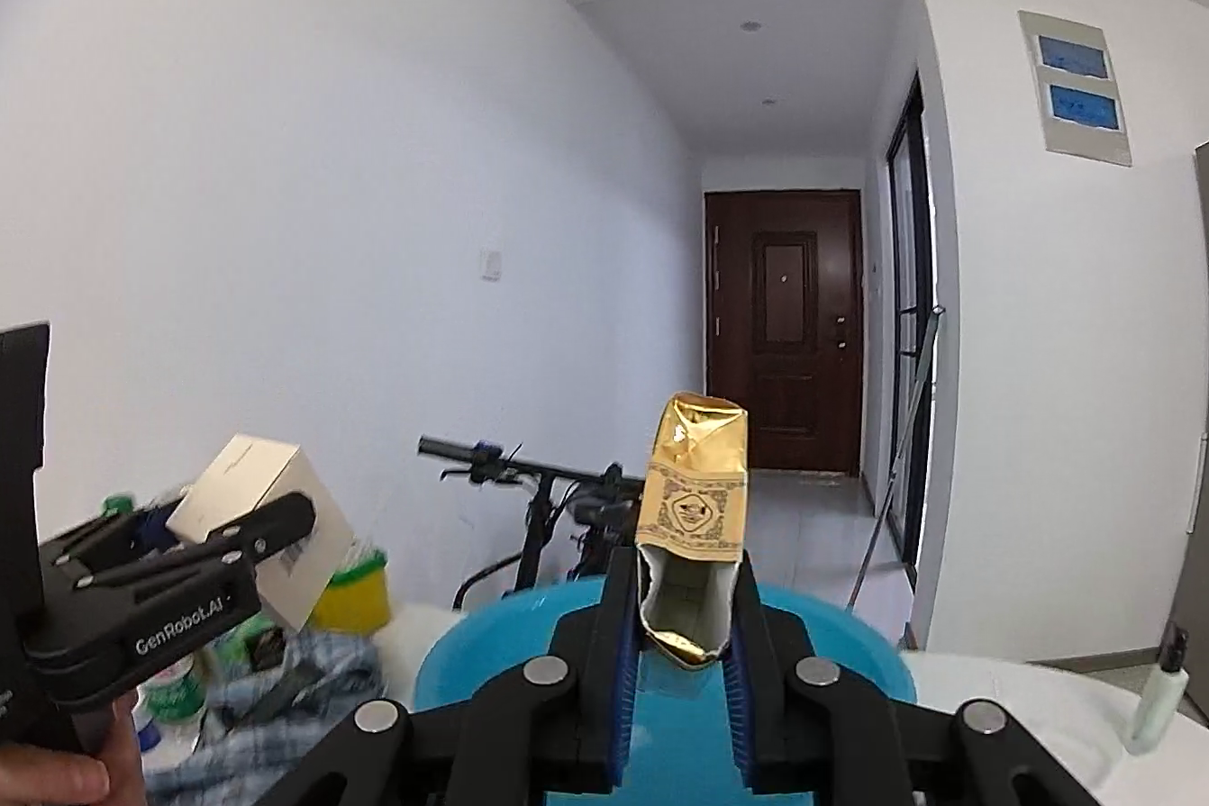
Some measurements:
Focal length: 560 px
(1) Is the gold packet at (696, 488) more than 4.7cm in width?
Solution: no
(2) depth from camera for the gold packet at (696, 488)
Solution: 10.9cm
